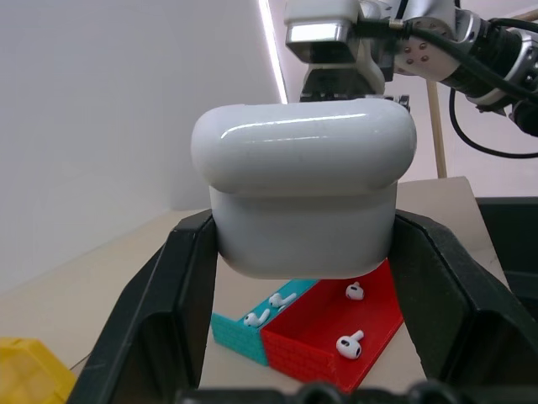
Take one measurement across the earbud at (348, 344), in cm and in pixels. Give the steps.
Real size ≈ 1.7 cm
Edges: (336, 344), (359, 344)
Size in the image = 359 - 336 = 23 px
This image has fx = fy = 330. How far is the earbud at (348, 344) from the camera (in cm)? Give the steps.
Distance = focal length × real size / size in the image = 330 × 1.7 / 23 = 24.4 cm
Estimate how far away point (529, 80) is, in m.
0.281
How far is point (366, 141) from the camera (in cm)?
7.1
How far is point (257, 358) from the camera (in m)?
0.264
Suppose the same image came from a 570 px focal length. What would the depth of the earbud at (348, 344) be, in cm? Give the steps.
Distance = focal length × real size / size in the image = 570 × 1.7 / 23 = 42.1 cm
